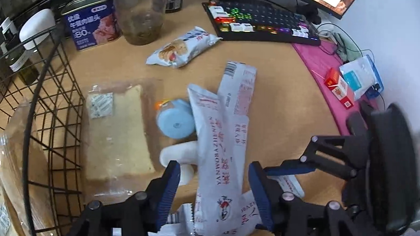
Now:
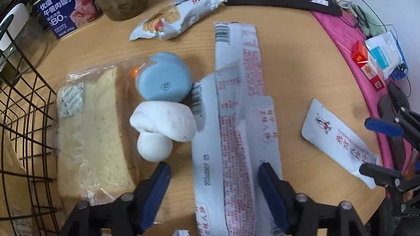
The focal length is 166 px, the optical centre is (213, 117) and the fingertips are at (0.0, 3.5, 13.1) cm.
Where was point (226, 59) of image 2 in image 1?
[226, 88]
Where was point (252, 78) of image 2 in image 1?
[240, 104]
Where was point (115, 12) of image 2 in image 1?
[134, 38]
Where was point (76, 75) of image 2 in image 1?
[101, 86]
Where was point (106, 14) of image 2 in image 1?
[124, 37]
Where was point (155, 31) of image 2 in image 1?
[169, 61]
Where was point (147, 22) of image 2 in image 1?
[162, 52]
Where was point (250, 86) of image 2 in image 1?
[236, 109]
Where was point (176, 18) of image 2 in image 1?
[184, 52]
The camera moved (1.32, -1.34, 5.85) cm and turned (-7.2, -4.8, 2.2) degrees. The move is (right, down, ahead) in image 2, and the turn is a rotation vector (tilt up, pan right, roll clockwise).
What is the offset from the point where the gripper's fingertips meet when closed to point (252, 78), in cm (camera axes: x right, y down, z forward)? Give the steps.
In image 1: (240, 104)
Lens distortion: small
Corrected for the turn = (240, 104) rotated by (7.2, 4.8, -2.2) degrees = (254, 81)
Shift in y = 81 - 78 = 3 px, too small to triangulate
Depth ≈ 15.1 cm
Right of the camera ≈ 3.7 cm
Down from the camera ≈ -3.7 cm
From the fingertips = (right, down, depth) - fingertips = (3.7, -3.7, 15.1) - (0.0, 3.5, 13.1) = (3.7, -7.2, 2.0) cm
Between the fingers? no
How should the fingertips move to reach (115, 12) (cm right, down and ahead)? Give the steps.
In image 1: (134, 38)
Lens distortion: too large to triangulate
Depth ≈ 15.4 cm
Right of the camera ≈ -12.6 cm
Down from the camera ≈ -13.6 cm
From the fingertips = (right, down, depth) - fingertips = (-12.6, -13.6, 15.4) - (0.0, 3.5, 13.1) = (-12.6, -17.1, 2.3) cm
Between the fingers? no
